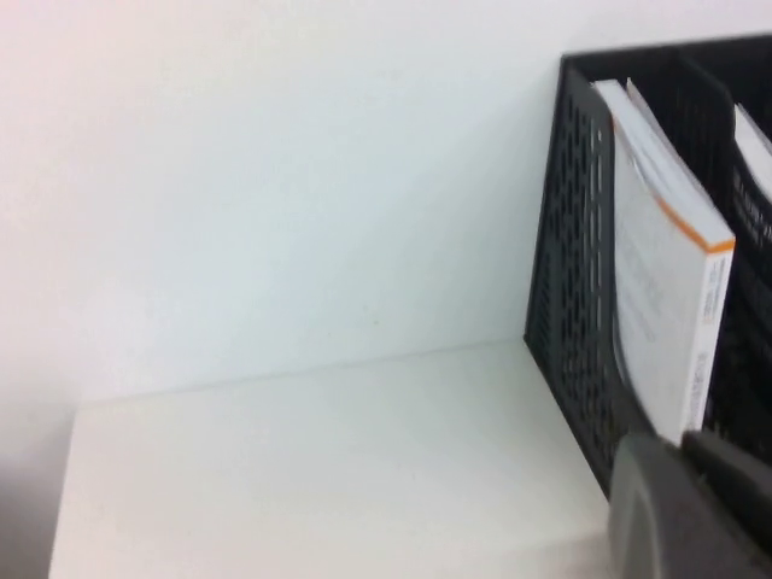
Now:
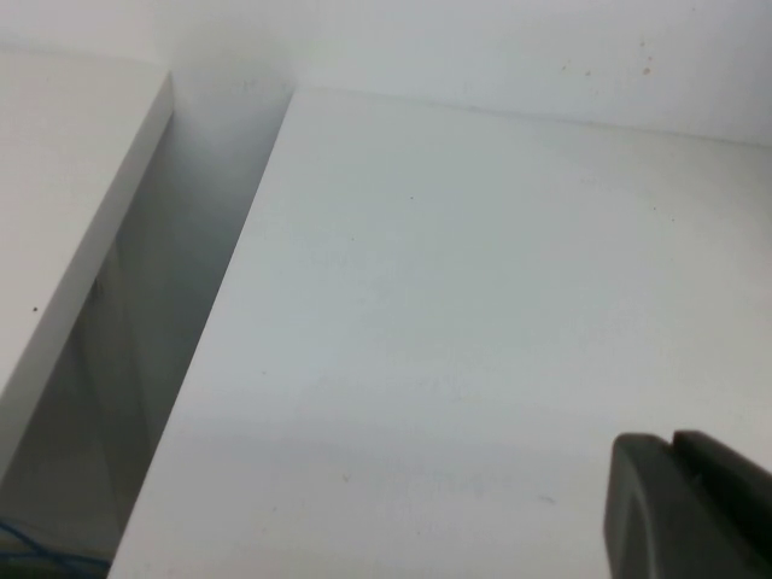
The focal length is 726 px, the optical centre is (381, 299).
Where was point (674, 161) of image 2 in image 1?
[405, 399]
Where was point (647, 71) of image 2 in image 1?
[366, 327]
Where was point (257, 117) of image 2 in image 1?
[37, 447]
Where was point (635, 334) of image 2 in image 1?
out of view
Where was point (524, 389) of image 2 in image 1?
out of view
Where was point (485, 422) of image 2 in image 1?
out of view
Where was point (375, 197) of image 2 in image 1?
[142, 550]
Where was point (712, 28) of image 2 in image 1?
[406, 288]
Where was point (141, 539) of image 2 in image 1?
out of view
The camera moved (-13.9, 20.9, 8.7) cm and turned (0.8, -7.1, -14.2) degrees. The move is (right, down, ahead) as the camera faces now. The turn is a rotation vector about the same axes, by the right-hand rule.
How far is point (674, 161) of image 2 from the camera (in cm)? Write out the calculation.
In image 1: (405, 399)
Lens distortion: small
Corrected for the turn = (405, 399) rotated by (-0.8, 7.1, 14.2) degrees = (468, 424)
Shift in y = 424 − 161 = 263 px
Pixels from centre = 424 − 299 = 125 px
Depth = (focal length × move down − pixels from centre × move ahead) ÷ shift = (726 × 20.9 − 125 × 8.7) ÷ 263 = (15173.4 − 1087.5) ÷ 263 = 14085.9 ÷ 263 = 53.6 cm
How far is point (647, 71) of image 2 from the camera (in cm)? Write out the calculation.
In image 1: (366, 327)
Lens distortion: small
Corrected for the turn = (366, 327) rotated by (-0.8, 7.1, 14.2) degrees = (448, 344)
Shift in y = 344 − 71 = 273 px
Pixels from centre = 344 − 299 = 45 px
Depth = (focal length × move down − pixels from centre × move ahead) ÷ shift = (726 × 20.9 − 45 × 8.7) ÷ 273 = (15173.4 − 391.5) ÷ 273 = 14781.9 ÷ 273 = 54.1 cm
